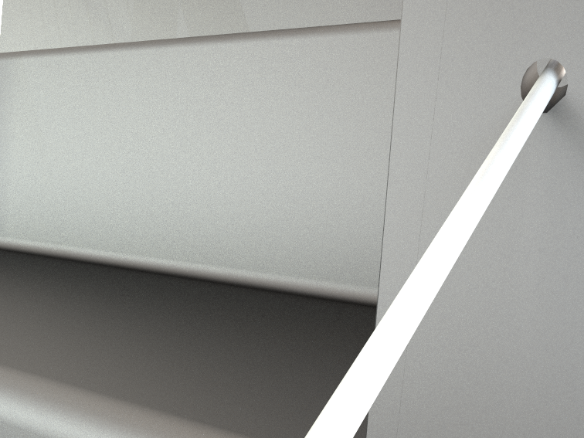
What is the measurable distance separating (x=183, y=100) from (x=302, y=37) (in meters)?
0.10

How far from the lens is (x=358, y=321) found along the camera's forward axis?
1.05 ft

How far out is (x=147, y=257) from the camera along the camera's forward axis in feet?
1.60

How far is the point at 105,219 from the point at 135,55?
122mm

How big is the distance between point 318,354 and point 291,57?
0.24 metres

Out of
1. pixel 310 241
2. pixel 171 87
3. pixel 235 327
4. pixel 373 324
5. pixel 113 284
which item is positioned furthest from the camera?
pixel 171 87

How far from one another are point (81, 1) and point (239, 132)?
57 cm

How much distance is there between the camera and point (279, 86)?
433 mm

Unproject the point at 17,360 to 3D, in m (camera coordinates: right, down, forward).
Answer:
(-0.08, 0.04, 0.20)

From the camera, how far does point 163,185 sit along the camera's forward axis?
48 centimetres

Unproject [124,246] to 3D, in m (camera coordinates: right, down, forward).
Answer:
(-0.12, 0.02, 0.50)

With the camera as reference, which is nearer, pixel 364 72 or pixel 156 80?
pixel 364 72

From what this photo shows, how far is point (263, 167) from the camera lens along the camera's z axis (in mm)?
437

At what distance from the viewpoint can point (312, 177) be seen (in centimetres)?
42

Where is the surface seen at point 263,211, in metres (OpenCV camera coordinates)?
(-0.02, 0.00, 0.44)

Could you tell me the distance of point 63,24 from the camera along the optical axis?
0.93m

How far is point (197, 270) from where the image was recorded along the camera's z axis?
0.46 metres

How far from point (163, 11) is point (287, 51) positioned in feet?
1.48

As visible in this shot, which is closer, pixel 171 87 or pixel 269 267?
pixel 269 267

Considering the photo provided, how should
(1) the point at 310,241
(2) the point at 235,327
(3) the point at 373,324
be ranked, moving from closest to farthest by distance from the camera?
1. (2) the point at 235,327
2. (3) the point at 373,324
3. (1) the point at 310,241

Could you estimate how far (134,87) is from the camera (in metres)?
0.50

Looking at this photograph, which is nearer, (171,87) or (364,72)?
(364,72)

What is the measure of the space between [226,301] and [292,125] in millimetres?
128
